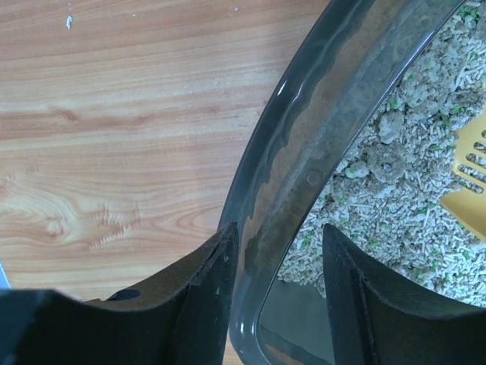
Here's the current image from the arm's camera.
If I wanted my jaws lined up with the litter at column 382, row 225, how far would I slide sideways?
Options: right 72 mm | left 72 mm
right 72 mm
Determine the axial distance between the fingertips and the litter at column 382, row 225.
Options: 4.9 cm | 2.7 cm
4.9 cm
